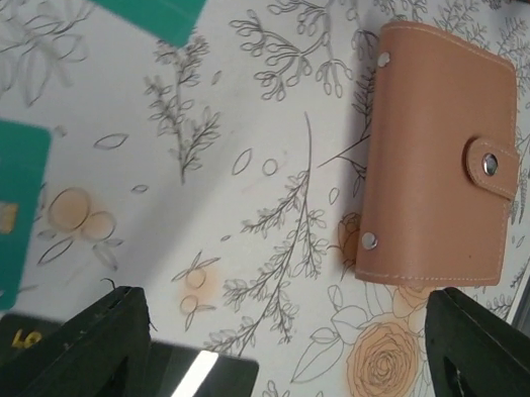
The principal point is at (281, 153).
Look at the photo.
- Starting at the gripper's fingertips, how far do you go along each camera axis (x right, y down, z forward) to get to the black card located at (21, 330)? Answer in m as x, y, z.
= (-0.077, 0.017, 0.030)
